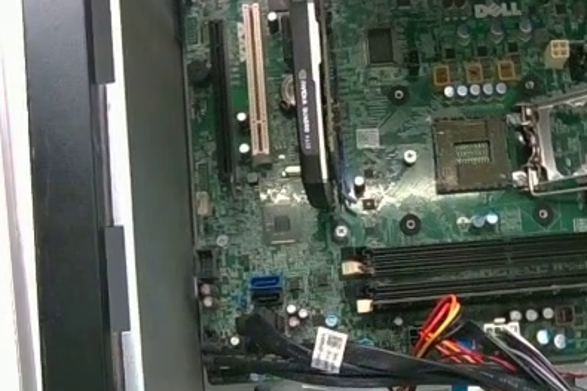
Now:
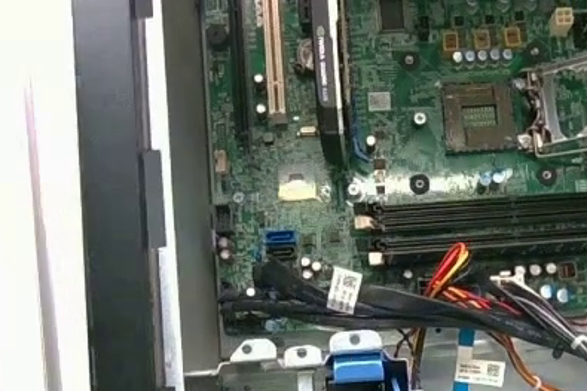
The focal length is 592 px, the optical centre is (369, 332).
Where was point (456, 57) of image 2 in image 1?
[448, 91]
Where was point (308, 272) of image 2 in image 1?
[294, 320]
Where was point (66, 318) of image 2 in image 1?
hidden
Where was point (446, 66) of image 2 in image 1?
[437, 100]
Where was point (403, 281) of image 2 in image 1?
[394, 328]
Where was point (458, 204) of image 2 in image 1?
[450, 246]
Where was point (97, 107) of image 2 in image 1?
[53, 183]
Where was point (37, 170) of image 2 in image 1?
[15, 211]
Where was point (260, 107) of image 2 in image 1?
[244, 147]
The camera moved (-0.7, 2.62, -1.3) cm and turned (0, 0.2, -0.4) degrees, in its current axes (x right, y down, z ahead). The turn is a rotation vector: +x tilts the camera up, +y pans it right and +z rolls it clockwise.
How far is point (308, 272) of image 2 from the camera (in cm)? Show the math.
Same point in image 1: (294, 320)
Lens distortion: small
Corrected for the turn = (294, 320) rotated by (0, -0.2, 0.4) degrees = (292, 319)
Parallax in y = 319 - 272 = 47 px
Pixels from centre = 319 - 332 = -13 px
Depth = (focal length · move down - pixels from centre · move ahead) / parallax = (592 · 2.62 - (-13) · (-1.3)) / 47 = (1551.04 - 16.9) / 47 = 1534.14 / 47 = 32.6 cm
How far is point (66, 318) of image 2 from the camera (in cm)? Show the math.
Same point in image 1: hidden, so can't triangulate
Estimated depth ≈ 35.3 cm
